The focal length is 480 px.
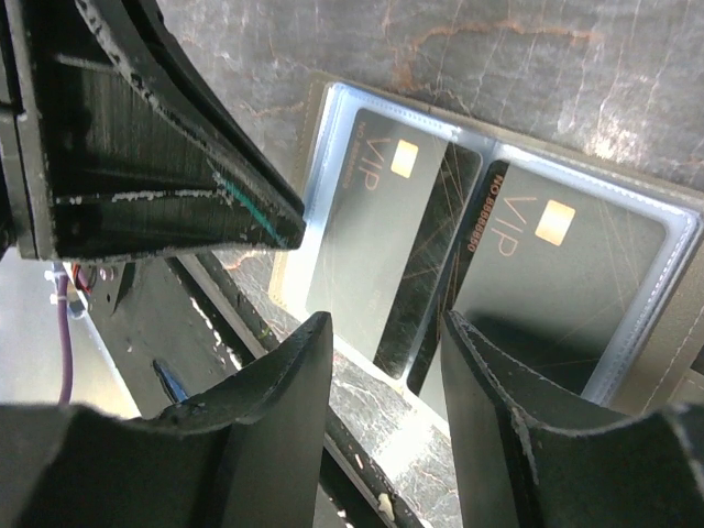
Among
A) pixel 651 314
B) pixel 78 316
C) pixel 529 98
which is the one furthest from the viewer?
pixel 78 316

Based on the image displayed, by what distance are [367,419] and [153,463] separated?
6.42 inches

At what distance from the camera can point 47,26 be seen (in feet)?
0.383

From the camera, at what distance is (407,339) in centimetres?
16.5

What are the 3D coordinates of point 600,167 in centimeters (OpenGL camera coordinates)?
(6.9, 2.7, -12.6)

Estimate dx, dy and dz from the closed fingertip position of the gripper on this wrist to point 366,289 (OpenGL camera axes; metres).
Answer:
(-0.005, 0.008, -0.025)

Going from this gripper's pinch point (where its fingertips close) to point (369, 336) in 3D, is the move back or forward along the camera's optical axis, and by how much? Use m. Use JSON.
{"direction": "forward", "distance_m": 0.026}

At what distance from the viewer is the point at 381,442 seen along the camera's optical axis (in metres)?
0.195

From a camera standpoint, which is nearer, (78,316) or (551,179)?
(551,179)

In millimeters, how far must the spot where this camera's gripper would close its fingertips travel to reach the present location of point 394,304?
19

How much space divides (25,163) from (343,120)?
0.313ft

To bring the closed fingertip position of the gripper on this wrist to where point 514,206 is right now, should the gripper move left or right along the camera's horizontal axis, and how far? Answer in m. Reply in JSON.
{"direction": "right", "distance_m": 0.037}

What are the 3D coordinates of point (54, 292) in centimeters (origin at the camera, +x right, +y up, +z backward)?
(-26.8, -2.6, -45.1)

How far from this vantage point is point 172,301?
0.308 meters

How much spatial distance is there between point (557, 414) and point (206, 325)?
0.802ft

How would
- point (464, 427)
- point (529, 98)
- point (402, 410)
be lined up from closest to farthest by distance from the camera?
point (464, 427)
point (529, 98)
point (402, 410)

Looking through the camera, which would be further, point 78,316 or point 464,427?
point 78,316

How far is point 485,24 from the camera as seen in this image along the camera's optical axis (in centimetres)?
15.1

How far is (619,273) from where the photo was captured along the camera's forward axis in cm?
12.0

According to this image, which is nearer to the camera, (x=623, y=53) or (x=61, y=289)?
(x=623, y=53)

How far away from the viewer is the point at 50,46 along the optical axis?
11.9 centimetres

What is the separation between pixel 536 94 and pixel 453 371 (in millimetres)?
88

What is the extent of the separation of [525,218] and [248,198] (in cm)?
9.0

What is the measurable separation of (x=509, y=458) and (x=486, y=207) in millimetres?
95

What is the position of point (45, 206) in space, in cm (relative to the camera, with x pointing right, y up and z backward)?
(-8.4, 1.6, -13.7)

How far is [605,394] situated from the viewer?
0.410 feet

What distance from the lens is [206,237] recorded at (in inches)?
6.70
